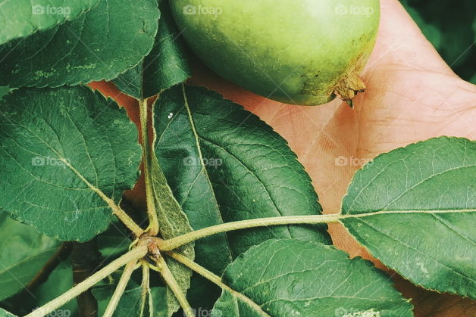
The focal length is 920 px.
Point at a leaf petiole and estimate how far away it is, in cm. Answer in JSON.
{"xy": [243, 224], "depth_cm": 17.7}
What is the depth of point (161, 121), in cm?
19.1
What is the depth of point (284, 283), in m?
0.167
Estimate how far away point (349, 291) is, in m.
0.165
